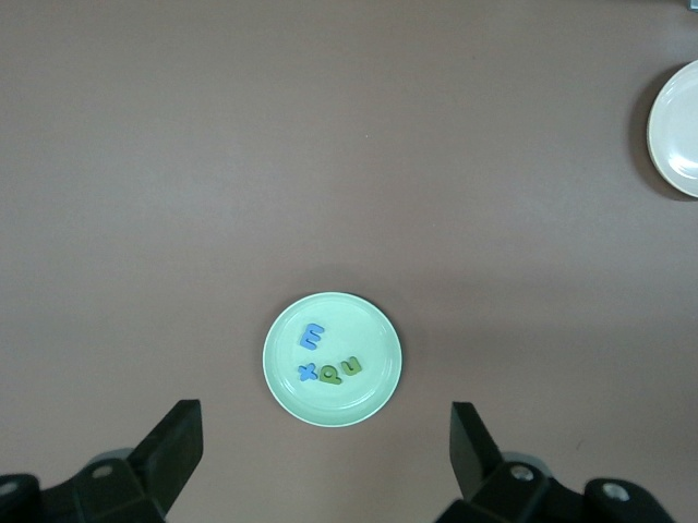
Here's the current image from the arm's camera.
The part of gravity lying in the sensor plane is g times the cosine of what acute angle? 86 deg
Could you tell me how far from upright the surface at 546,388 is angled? 90 deg
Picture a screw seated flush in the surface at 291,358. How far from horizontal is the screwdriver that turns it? 86 deg
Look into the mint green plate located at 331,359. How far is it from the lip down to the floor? 2.0 cm
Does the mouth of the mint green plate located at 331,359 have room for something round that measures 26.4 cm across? nope
